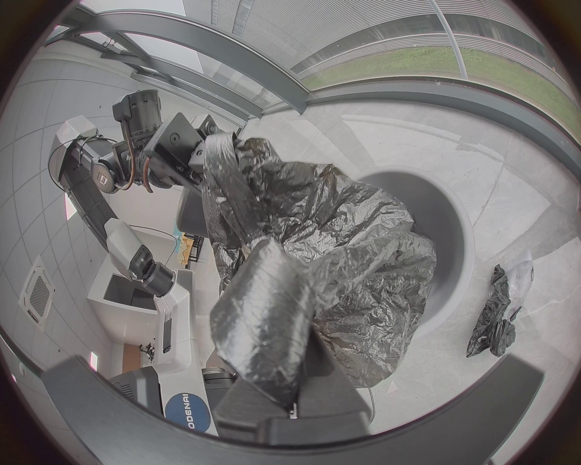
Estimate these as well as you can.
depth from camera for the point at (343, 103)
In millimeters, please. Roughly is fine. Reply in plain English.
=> Around 587 millimetres.
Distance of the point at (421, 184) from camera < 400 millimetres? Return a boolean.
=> True
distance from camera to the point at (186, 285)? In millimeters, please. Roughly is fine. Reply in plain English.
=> It's about 376 millimetres away.
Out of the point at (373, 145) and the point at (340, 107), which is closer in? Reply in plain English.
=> The point at (373, 145), I think.
